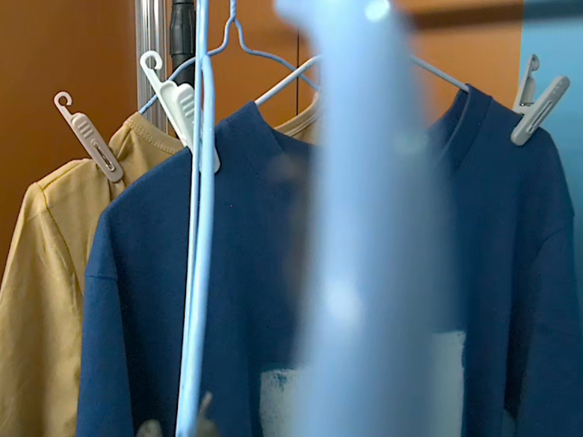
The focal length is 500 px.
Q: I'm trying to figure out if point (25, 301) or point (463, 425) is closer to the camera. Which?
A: Point (25, 301), it seems.
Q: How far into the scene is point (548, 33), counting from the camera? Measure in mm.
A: The camera is 521 mm from point (548, 33).
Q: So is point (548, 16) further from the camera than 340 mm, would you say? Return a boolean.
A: true
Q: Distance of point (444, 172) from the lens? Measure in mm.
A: Somewhere near 410 mm.
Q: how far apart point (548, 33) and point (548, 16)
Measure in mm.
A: My estimate is 15 mm.
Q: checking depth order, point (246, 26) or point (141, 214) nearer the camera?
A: Point (141, 214) is closer to the camera.
